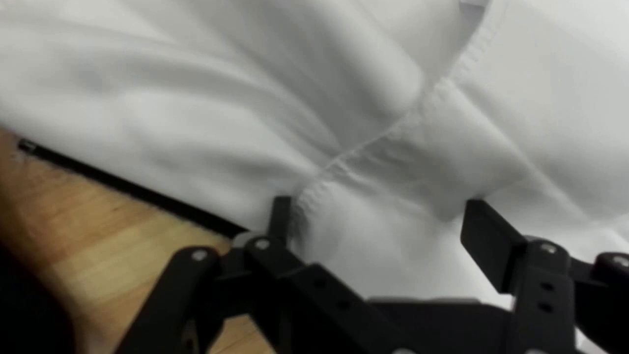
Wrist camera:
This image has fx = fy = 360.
In this image, the depth of the spot at x=612, y=41 is roughly 5.9 inches.
Judging by eye, the spot at x=82, y=26 is 4.9 inches from the camera.
The actual distance between the spot at x=612, y=41 and the spot at x=89, y=14 is close to 8.0 inches.
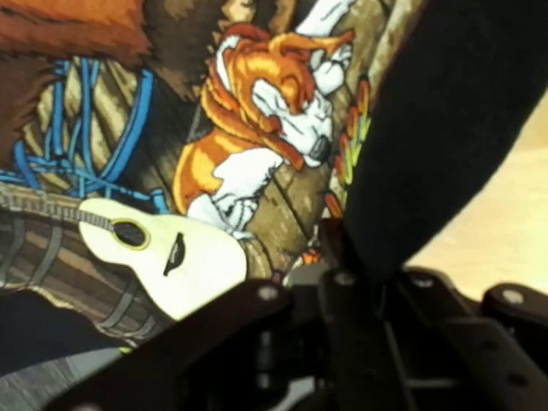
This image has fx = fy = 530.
In this image, the depth of the spot at x=52, y=78 is roughly 8.7 inches.
Judging by eye, the spot at x=538, y=169 is 8.5 inches from the camera.
The actual distance between the spot at x=366, y=240 and the spot at x=175, y=8 is close to 4.6 inches.
